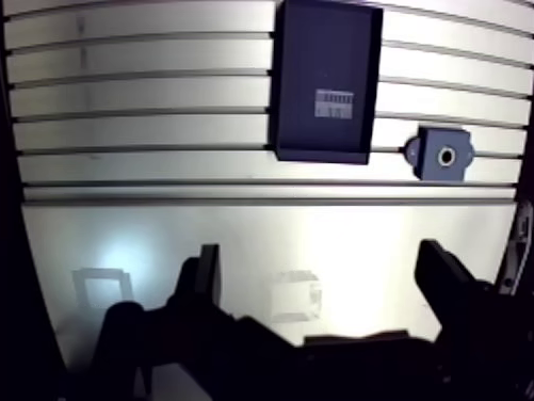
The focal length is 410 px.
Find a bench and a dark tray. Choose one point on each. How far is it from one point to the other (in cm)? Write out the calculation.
Bench: pixel (173, 116), depth ≈ 52.6 cm
Dark tray: pixel (326, 44), depth ≈ 48.9 cm
Difference across the image ≈ 21.8 cm
Depth difference = 52.6 - 48.9 = 3.7 cm
Total distance = √(difference across the image² + depth difference²) = √(21.8² + 3.7²) = 22.1 cm
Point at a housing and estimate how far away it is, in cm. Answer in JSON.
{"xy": [447, 156], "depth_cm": 54.2}
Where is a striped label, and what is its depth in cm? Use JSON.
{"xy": [336, 105], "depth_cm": 51.9}
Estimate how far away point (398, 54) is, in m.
0.50
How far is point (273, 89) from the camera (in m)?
0.52
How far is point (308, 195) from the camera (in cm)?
57.6
